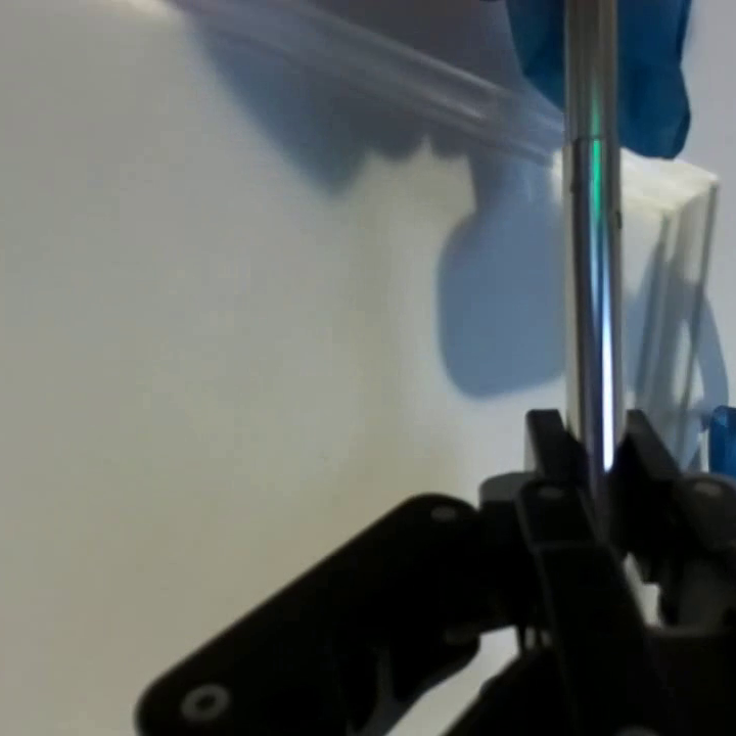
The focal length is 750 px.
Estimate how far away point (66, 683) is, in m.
0.205
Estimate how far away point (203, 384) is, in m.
0.227
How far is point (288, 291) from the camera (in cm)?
23.9
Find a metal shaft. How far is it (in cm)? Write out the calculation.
Pixel: (594, 361)
Endpoints: (565, 266), (620, 265)
Apparent span = √((620 - 565)² + (266 - 265)²) = 55 px
Physical span ≈ 1.2 cm
Depth = focal length × physical span / apparent span = 750 × 1.2 / 55 = 16.4 cm
